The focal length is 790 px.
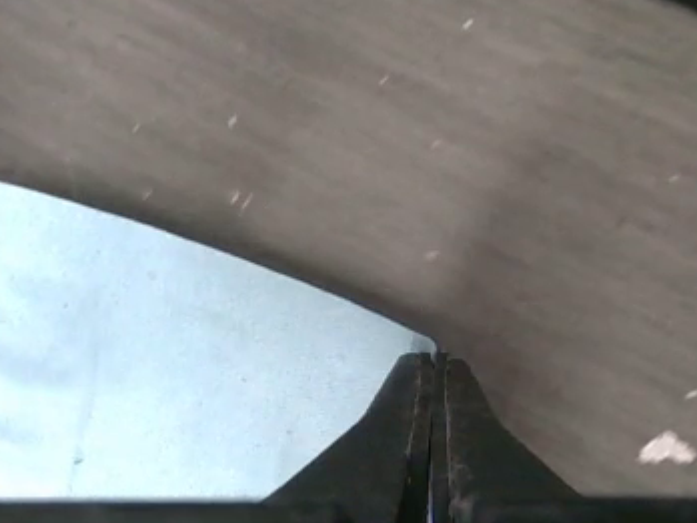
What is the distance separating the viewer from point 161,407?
0.594ft

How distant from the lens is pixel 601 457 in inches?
6.18

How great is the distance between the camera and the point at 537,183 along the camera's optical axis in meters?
0.161

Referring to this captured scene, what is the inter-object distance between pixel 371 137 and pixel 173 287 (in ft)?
0.180

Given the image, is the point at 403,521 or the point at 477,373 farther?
the point at 477,373

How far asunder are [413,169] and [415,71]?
0.068ft

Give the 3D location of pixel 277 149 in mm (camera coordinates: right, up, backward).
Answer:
(-15, 25, -177)

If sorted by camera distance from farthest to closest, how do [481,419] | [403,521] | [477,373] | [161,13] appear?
[161,13], [477,373], [481,419], [403,521]

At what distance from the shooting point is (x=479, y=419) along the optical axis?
0.107 metres

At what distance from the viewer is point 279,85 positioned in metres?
0.177

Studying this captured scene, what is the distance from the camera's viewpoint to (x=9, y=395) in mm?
191

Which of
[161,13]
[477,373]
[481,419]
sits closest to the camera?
[481,419]

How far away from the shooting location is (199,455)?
0.587 feet

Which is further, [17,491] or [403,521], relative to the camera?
[17,491]

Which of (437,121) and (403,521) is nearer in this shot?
(403,521)

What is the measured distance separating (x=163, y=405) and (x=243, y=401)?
0.76 inches

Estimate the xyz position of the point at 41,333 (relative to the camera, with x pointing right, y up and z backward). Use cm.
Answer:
(-6.9, -1.6, -18.6)

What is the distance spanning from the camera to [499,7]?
0.163 m

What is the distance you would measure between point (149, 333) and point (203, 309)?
0.55 inches

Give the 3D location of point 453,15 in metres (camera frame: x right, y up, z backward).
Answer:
(0.022, 0.052, -0.165)

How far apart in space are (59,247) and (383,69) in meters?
0.082

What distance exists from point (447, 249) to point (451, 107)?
0.030 m

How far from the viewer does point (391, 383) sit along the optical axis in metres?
0.127
